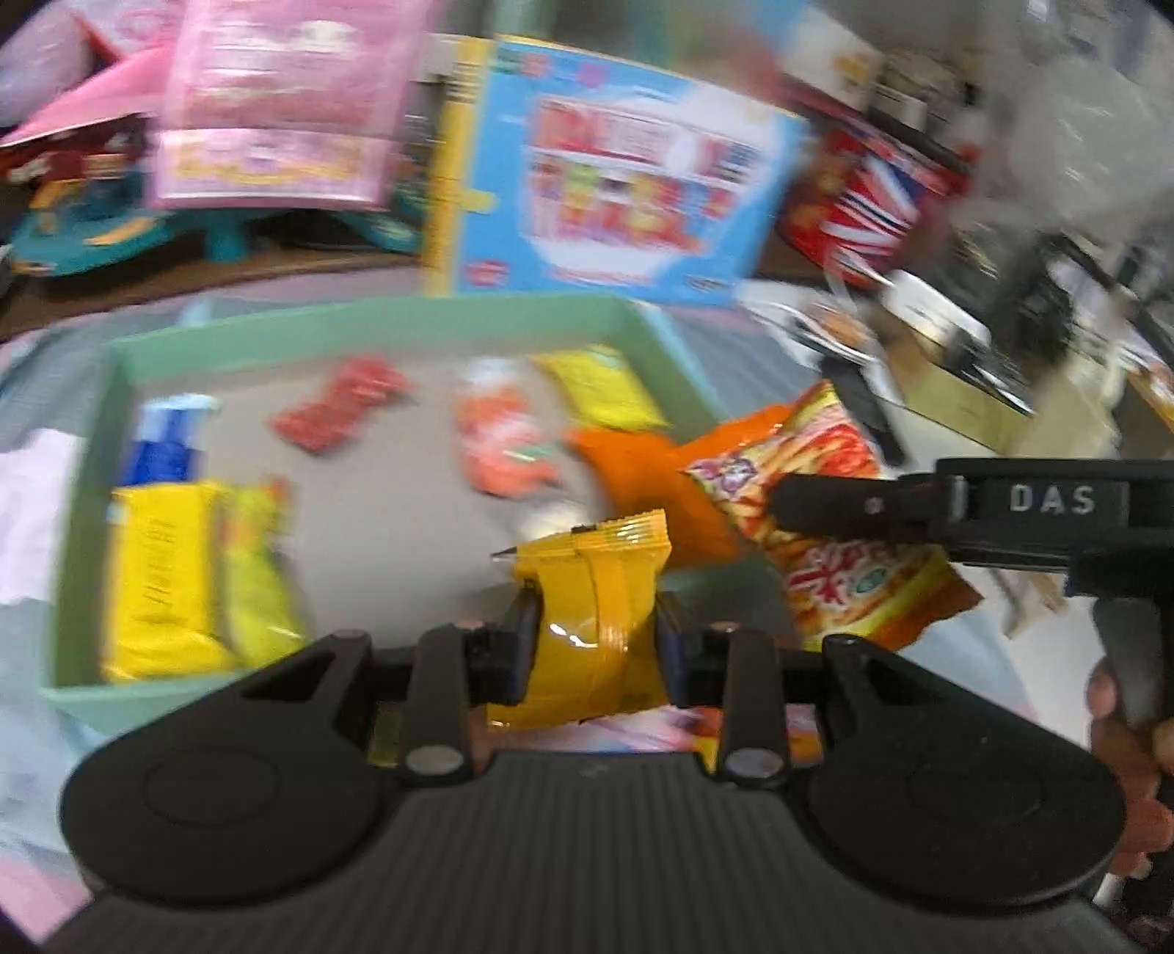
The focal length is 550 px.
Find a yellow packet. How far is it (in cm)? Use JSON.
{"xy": [596, 577], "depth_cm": 14.0}
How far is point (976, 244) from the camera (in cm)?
66.6
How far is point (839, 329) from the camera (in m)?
0.651
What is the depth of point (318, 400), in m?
0.331
